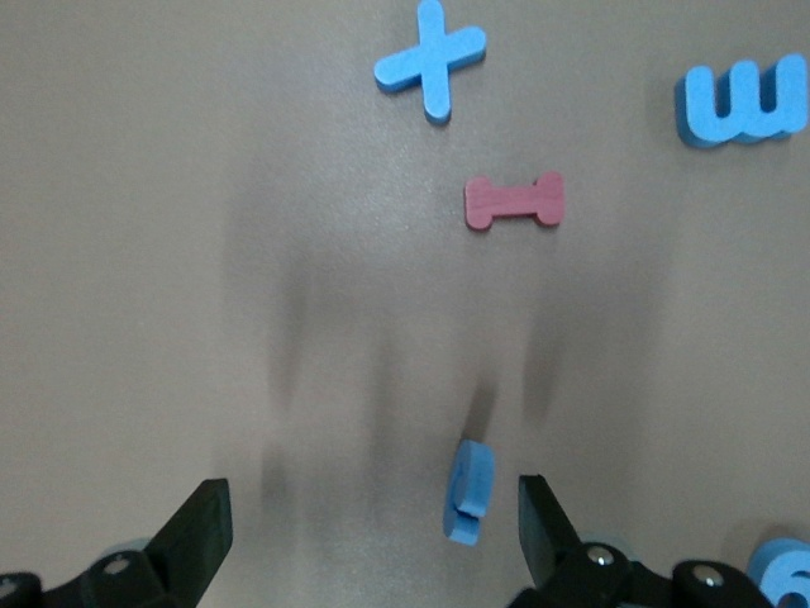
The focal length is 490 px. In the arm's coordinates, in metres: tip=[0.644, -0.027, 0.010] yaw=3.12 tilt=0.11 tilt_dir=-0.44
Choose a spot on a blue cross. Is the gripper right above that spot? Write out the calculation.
Blue cross: at (430, 56)
Going straight down, the gripper lands at: (380, 469)
Error right in the picture: about 0.019 m
Error up in the picture: about 0.140 m
Picture right, in the arm's axes = (cos(yaw), sin(yaw)) = (cos(3.12), sin(3.12)) = (-1.000, 0.022)
Picture up, in the arm's axes = (-sin(yaw), cos(yaw)) = (-0.022, -1.000)
Move = error right * picture right + error up * picture up = 0.019 * (-1.000, 0.022) + 0.140 * (-0.022, -1.000) = (-0.022, -0.140) m
New position = tip + move = (0.644, -0.027) + (-0.022, -0.140) = (0.622, -0.167) m
Distance to move = sqrt((-0.022)^2 + (-0.140)^2) = 0.142 m
Lined up (within 0.02 m)? 0.142 >= 0.02, so no
